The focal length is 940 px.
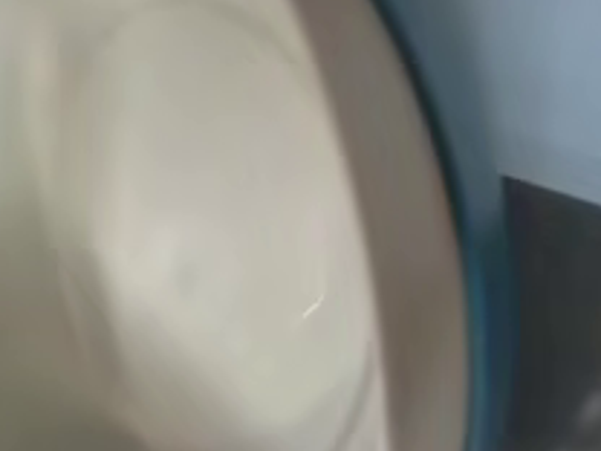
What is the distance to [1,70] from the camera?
24.8 centimetres

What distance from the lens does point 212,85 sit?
219 mm

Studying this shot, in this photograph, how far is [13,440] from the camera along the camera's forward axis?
248 millimetres

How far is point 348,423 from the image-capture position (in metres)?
0.206

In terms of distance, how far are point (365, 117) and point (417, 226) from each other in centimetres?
1.8

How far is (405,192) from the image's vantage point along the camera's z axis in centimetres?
13.2

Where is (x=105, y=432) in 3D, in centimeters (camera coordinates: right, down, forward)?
(-5.3, 5.6, 25.1)

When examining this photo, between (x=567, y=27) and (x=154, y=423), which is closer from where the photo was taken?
(x=567, y=27)

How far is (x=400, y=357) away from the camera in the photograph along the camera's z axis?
12.6cm

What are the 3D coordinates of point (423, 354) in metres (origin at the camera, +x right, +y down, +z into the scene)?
(0.017, 0.018, 0.132)

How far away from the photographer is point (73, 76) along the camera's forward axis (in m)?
0.244

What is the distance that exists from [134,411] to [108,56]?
94mm

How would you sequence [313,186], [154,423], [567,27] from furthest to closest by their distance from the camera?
[154,423], [313,186], [567,27]

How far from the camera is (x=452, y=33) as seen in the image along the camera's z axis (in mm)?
191

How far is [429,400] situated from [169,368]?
12.2cm

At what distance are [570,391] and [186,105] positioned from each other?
0.108 m

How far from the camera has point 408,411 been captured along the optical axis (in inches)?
5.08

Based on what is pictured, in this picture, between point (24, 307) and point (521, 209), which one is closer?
point (521, 209)

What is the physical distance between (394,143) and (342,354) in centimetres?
8.5

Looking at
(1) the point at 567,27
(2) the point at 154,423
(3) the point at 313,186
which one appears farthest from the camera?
(2) the point at 154,423

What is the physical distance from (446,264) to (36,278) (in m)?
0.154

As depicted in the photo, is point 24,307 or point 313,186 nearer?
point 313,186

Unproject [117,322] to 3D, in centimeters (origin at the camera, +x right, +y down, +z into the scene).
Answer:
(-5.0, 2.6, 25.1)
